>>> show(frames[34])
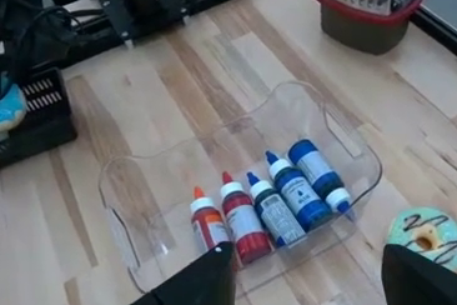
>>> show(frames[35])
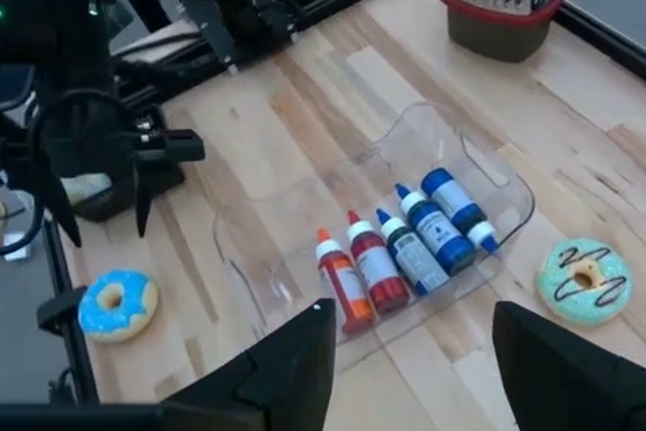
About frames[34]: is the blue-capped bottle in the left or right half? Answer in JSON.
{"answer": "right"}

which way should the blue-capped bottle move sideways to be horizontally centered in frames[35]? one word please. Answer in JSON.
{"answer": "left"}

